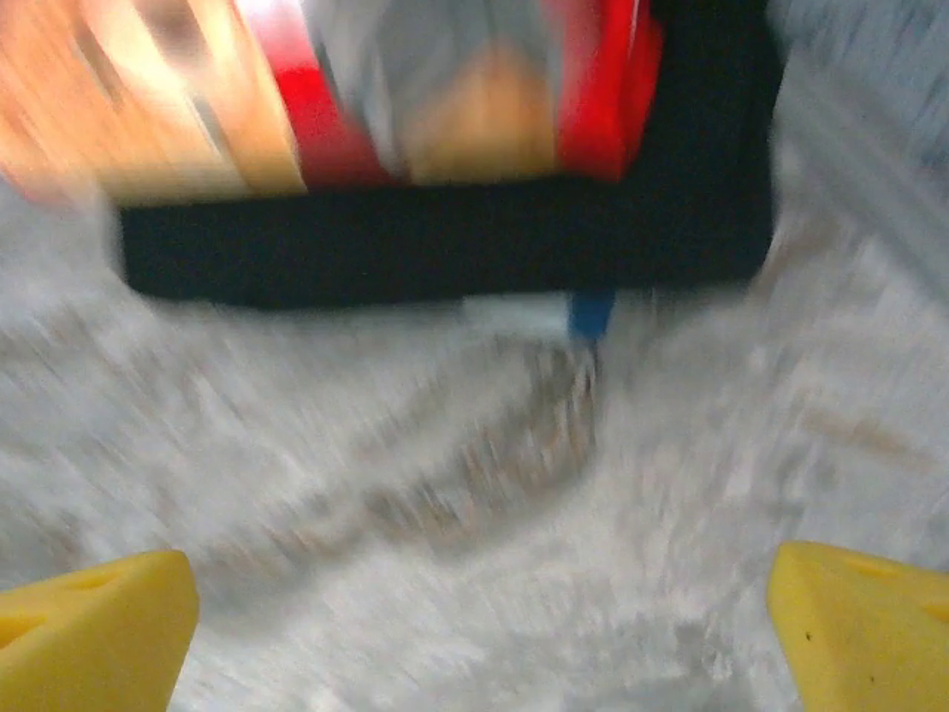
The arm's lateral step to align the jaws with the black tee seen at 445,245 is 11 millimeters left.
To be in line with the red tee seen at 593,89, the fingertips should slide 30 millimeters right.
The range from the camera to the red tee seen at 593,89 is 149 millimeters.
In my own camera frame, to point at the red tee seen at 593,89 I have to go up.
In the gripper's forward direction, the gap from the tips to the black tee seen at 445,245 measures 120 millimeters.
